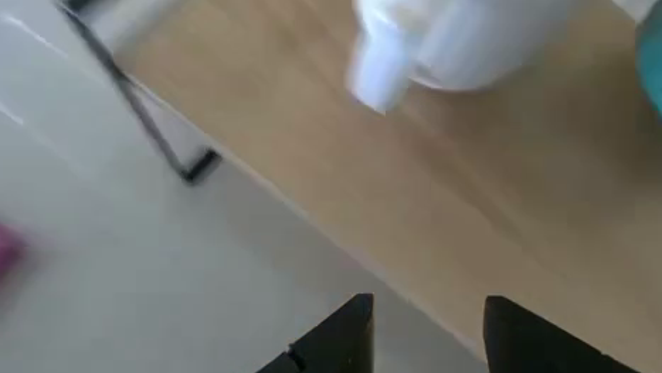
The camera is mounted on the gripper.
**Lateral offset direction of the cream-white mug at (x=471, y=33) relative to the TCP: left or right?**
right

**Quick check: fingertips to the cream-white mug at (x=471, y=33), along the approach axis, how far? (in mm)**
75 mm

